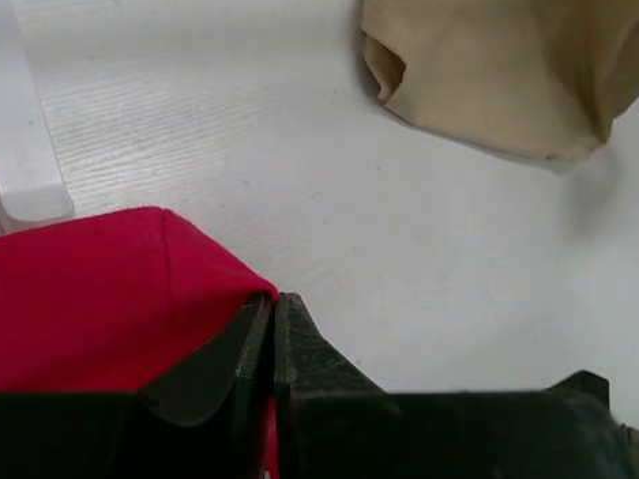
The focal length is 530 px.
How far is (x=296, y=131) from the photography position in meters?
0.339

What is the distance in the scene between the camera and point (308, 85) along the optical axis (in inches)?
13.73

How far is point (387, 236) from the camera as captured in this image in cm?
36.5

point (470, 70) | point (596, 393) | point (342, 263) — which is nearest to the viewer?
point (596, 393)

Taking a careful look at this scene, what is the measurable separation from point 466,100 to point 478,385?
0.214 meters

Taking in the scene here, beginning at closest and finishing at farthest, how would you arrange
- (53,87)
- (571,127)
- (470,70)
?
(53,87) < (470,70) < (571,127)

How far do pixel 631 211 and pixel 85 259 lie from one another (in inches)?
20.70

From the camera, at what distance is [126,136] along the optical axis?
0.281 m

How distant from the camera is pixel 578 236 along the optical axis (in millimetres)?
478

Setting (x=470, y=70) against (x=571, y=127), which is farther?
(x=571, y=127)

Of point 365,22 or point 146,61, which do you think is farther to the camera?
point 365,22

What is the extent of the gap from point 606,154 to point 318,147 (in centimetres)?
32.7

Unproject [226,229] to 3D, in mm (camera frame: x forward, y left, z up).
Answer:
(304, 53, 6)

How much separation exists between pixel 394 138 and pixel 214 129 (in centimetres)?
13.5

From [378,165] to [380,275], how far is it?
0.076 meters

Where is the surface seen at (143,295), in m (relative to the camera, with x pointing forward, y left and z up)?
(0.160, 0.054, -0.017)

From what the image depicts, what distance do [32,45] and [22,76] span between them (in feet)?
0.107

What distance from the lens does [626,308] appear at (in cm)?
50.1

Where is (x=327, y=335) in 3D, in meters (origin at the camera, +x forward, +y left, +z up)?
(0.330, -0.005, -0.059)

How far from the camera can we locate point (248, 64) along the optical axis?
0.327 metres

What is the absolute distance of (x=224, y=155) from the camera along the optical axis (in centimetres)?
31.0

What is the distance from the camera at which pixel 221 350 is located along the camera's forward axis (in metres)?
0.097

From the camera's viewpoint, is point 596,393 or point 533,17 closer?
point 596,393
